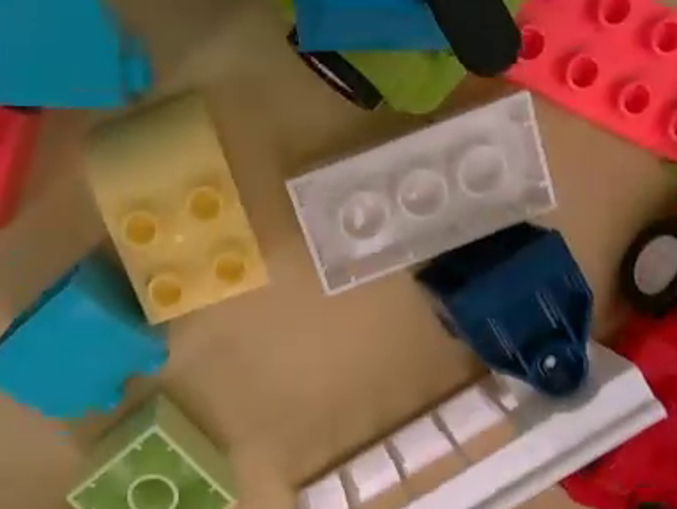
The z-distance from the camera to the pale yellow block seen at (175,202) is 16.6 centimeters.
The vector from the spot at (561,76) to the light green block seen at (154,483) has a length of 15.3 centimeters.
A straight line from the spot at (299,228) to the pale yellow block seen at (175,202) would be 4.0 centimeters long.
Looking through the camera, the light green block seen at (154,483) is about 18.2 centimeters away.
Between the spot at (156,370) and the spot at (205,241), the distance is 4.9 centimeters.
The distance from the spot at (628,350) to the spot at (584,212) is 4.2 centimeters.
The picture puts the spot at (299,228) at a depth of 19.3 centimeters.
